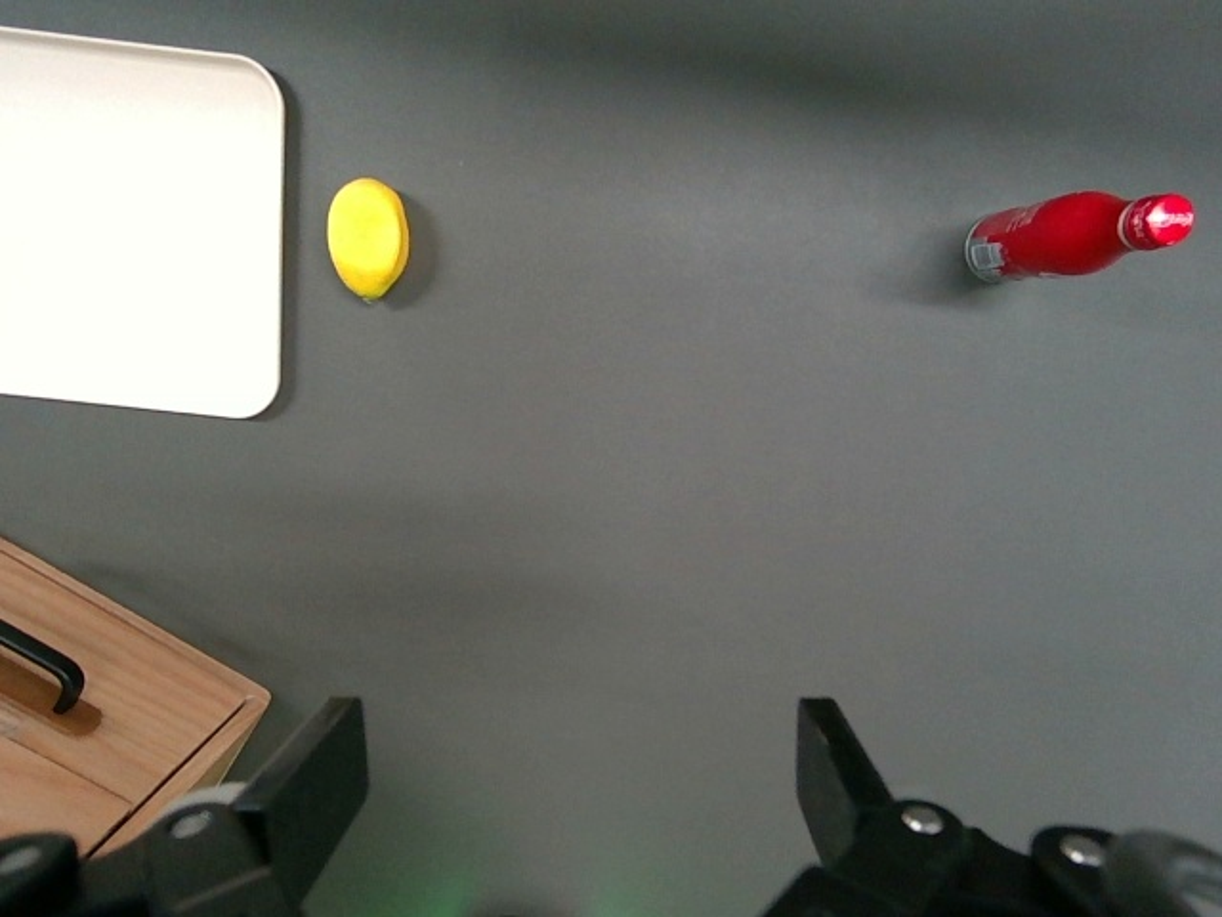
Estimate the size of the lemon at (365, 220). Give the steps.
Physical size: about 8.5 cm
Opposite edges: (358, 178), (378, 297)
Size in the image = sqrt((378 - 358)^2 + (297 - 178)^2) = 121 px
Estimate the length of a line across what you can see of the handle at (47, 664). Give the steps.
Physical size: about 6.0 cm
Opposite edges: (20, 630), (76, 700)
Size in the image = sqrt((76 - 20)^2 + (700 - 630)^2) = 90 px
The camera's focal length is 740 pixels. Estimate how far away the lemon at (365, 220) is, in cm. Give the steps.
Depth = focal length * physical size / size in the image = 740 * 8.5 / 121 = 52.0 cm
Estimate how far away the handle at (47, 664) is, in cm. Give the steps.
Depth = focal length * physical size / size in the image = 740 * 6.0 / 90 = 49.3 cm
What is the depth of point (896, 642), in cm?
63.6
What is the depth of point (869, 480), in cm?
60.9
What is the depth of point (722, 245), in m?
0.573
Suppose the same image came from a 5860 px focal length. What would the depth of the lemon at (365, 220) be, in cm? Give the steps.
Depth = focal length * physical size / size in the image = 5860 * 8.5 / 121 = 411.7 cm
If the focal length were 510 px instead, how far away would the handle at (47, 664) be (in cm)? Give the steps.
Depth = focal length * physical size / size in the image = 510 * 6.0 / 90 = 34.0 cm
